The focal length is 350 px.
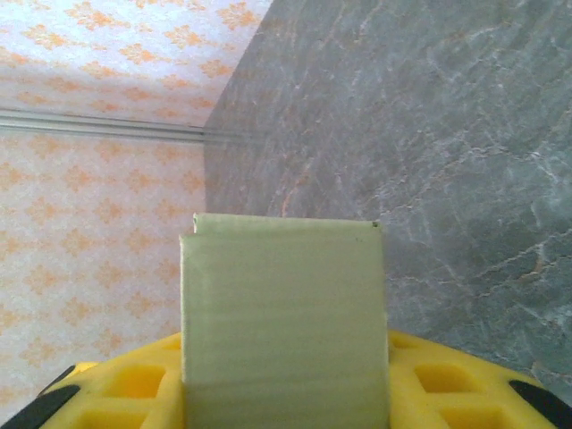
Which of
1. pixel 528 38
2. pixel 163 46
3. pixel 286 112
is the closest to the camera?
pixel 528 38

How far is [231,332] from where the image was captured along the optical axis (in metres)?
0.065

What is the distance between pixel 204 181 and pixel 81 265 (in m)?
0.330

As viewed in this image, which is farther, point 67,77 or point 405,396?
point 67,77

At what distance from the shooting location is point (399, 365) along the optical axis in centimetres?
7.0

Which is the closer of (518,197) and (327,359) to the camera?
(327,359)

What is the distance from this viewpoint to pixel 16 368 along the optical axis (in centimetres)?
66.9

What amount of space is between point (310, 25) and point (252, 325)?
0.370 m

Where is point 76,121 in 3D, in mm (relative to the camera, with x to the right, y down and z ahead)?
(-467, -196, 758)

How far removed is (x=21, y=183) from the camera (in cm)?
71.7

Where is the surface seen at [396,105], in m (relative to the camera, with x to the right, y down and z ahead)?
(0.077, -0.076, 0.251)

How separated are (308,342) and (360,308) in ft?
0.039

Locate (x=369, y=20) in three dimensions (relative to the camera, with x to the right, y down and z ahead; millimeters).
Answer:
(64, -153, 277)

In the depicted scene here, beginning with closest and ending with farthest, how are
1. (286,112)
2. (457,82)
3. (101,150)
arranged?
(457,82) < (286,112) < (101,150)

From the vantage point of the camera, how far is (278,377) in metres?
0.065

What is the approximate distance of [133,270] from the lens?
78.3cm

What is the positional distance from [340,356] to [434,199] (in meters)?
0.179

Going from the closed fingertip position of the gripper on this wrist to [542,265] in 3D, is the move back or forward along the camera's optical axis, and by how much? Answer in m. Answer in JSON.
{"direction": "forward", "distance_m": 0.070}

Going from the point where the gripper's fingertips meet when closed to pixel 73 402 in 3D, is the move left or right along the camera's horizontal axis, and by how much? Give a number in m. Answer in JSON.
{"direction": "left", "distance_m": 0.037}

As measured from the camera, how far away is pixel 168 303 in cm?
80.3

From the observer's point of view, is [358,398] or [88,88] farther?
[88,88]

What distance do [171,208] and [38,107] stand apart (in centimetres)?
33.5

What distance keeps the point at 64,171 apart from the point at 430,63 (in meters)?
0.787

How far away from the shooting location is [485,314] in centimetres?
19.0

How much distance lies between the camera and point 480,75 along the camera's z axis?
191mm

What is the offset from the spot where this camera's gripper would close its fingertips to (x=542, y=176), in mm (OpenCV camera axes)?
(119, -52, 70)

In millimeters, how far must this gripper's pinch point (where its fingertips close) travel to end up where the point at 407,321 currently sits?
175
